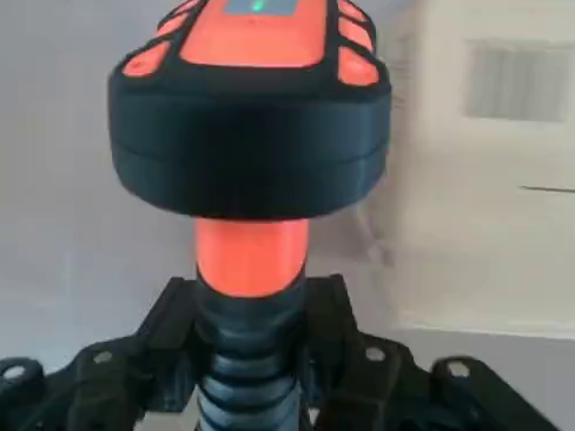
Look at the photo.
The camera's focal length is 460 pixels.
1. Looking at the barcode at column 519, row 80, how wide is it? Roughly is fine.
2 inches.
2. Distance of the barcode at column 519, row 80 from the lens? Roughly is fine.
10 inches.
